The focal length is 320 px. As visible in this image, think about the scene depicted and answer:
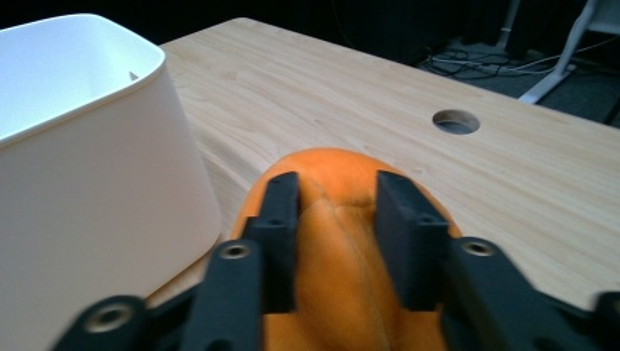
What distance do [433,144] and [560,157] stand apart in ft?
0.38

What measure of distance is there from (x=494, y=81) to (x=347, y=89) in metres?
1.54

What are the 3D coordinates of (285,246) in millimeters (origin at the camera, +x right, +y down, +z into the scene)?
(-5, 16, 73)

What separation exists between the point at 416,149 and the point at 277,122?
164mm

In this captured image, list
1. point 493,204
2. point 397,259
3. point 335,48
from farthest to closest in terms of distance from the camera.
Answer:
1. point 335,48
2. point 493,204
3. point 397,259

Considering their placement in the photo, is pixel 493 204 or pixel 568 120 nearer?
pixel 493 204

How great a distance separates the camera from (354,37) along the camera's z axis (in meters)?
1.69

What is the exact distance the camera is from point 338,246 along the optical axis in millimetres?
92

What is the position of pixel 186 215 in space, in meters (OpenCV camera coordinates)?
(-0.083, 0.027, 0.213)

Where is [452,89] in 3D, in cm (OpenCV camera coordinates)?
(18.3, -10.9, 40.5)

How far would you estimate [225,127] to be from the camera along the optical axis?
38.5cm

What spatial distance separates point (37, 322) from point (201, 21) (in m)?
1.48

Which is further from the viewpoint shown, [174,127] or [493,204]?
[493,204]

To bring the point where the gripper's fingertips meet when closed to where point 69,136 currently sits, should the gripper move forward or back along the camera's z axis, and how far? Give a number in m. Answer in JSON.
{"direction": "forward", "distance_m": 0.026}

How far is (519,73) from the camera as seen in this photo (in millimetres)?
1646

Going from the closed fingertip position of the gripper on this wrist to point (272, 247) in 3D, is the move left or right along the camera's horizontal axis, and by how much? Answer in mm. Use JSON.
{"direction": "left", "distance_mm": 17}

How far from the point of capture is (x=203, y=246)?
0.24m

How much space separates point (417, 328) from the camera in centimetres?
8.8

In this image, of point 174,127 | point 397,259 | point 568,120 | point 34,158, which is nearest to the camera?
point 397,259

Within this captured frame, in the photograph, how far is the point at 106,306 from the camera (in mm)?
57

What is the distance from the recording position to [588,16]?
133.5cm

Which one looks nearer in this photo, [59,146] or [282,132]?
[59,146]

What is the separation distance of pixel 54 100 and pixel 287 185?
0.28 m

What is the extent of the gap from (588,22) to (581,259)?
166.4 cm

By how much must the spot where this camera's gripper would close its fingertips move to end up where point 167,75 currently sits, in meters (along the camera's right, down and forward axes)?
(-0.084, -0.060, 0.056)

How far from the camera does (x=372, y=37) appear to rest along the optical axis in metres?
1.64

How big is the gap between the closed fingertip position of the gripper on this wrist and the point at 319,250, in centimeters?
2.5
